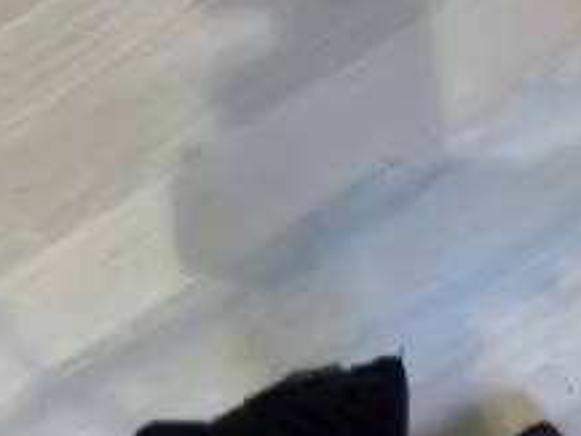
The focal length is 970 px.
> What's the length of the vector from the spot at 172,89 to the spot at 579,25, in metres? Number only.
0.180
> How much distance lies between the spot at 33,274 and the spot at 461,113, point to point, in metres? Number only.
0.199
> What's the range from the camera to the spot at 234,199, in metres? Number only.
0.434
